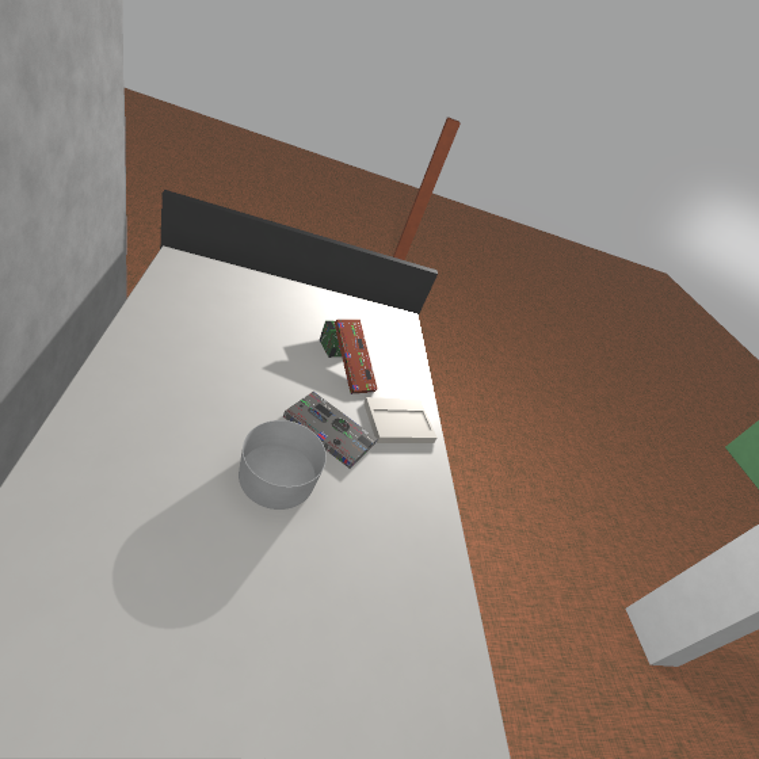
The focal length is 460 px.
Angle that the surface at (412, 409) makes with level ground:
6 degrees
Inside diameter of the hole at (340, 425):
3 cm
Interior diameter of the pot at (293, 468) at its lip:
12 cm
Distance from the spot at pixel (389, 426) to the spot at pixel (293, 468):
22 cm
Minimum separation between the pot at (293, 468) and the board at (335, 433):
4 cm
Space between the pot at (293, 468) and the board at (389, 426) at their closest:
14 cm
